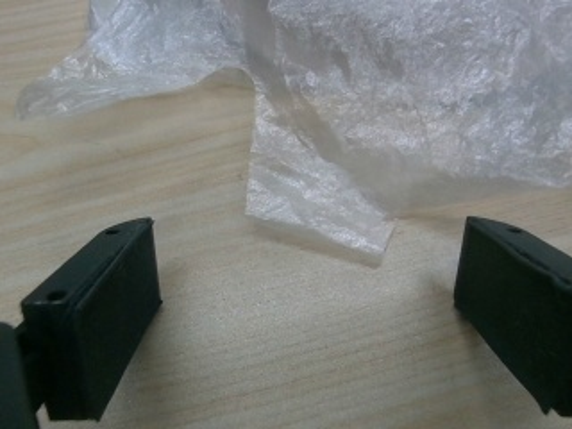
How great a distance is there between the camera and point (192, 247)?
0.120 m

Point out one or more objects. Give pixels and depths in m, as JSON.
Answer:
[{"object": "bag", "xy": [320, 202], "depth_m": 0.129}]

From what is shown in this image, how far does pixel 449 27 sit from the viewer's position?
0.172 m

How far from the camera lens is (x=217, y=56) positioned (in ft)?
0.522

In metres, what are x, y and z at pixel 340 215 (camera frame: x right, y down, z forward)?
(0.018, 0.000, 0.127)

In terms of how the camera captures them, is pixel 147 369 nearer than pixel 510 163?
Yes

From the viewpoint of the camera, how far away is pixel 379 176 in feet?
0.441

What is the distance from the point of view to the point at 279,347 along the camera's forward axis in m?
0.108

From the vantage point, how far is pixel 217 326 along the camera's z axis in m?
0.110

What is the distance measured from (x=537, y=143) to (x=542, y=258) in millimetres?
91

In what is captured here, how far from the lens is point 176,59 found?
0.517 ft

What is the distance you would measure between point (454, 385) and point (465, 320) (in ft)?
0.060

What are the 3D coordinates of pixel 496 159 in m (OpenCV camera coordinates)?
(0.075, -0.019, 0.139)

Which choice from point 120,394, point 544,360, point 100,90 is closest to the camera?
point 544,360

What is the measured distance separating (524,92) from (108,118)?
16.2 centimetres

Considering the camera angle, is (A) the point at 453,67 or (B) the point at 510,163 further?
(A) the point at 453,67

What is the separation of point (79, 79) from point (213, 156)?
2.58 inches

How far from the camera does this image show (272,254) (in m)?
0.120
